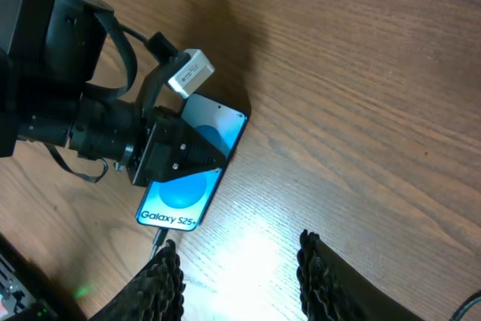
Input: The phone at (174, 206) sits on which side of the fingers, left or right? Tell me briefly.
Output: To grasp the phone at (174, 206), the jaws have to slide left.
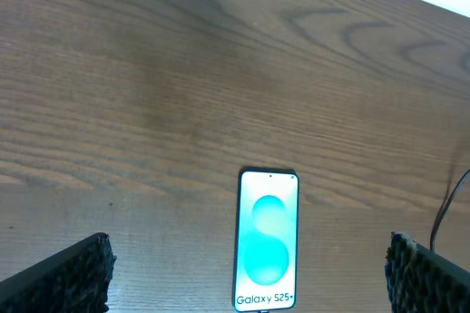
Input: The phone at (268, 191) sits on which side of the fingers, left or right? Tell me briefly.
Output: To grasp the phone at (268, 191), the jaws have to slide right.
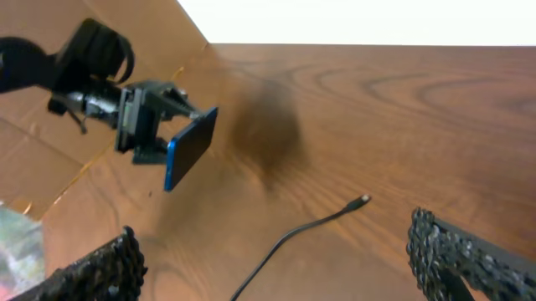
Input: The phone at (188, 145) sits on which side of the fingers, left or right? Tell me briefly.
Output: To grasp the phone at (188, 145), the jaws have to slide left.
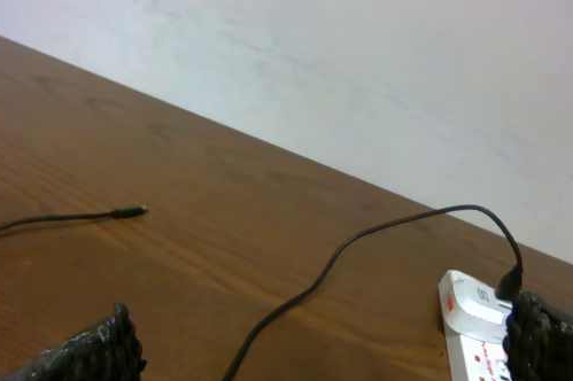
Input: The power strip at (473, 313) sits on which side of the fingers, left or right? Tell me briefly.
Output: To grasp the power strip at (473, 313), the jaws have to slide right.
